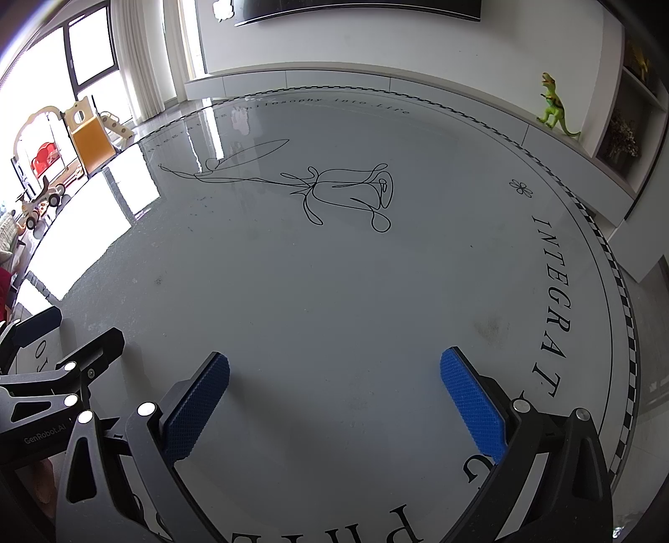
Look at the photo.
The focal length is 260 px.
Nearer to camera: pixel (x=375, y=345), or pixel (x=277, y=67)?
Pixel (x=375, y=345)
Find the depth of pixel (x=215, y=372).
4 inches
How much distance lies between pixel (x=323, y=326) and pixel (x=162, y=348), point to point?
4 inches
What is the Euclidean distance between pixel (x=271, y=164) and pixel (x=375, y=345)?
7 inches
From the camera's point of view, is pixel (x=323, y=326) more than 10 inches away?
No
